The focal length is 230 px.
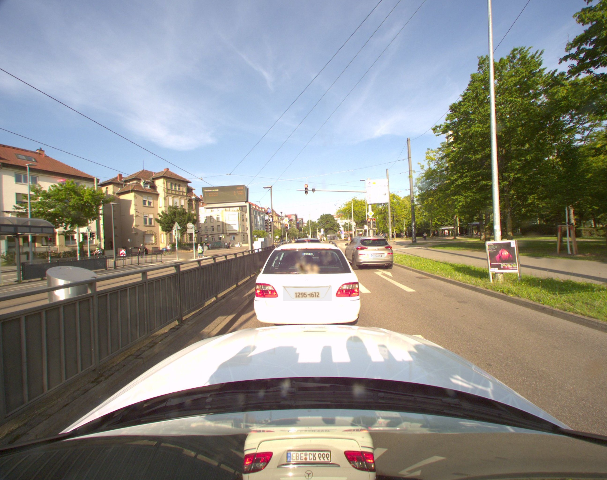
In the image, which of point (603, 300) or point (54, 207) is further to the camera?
point (54, 207)

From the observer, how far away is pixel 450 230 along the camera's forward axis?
236 ft

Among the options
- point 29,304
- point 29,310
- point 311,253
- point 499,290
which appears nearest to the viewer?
point 311,253

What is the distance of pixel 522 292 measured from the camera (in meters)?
5.27

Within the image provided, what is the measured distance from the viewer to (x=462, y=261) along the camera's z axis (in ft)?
35.9

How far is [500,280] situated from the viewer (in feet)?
21.4

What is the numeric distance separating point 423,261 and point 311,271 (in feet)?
32.6

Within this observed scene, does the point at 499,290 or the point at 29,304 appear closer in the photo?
the point at 499,290

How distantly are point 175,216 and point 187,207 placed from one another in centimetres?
1079

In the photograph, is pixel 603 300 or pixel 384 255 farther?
pixel 384 255

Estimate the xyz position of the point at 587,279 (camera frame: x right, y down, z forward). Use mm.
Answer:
(7268, 1052, 5908)

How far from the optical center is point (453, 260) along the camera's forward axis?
11545 millimetres

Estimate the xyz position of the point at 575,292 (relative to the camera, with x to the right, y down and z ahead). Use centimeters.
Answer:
(577, 114, 488)

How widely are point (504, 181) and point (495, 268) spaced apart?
34.5ft

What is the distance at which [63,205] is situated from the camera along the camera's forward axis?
2660cm

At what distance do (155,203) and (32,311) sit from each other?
49063 mm

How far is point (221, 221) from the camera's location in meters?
74.9

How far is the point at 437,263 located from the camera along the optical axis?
1067 cm

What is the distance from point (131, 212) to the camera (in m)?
44.0

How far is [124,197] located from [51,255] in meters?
18.3

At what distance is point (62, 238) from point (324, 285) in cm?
4694

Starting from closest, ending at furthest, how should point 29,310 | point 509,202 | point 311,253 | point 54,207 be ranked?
point 311,253 → point 29,310 → point 509,202 → point 54,207

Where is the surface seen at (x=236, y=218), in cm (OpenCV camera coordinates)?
(-2354, -651, 7553)
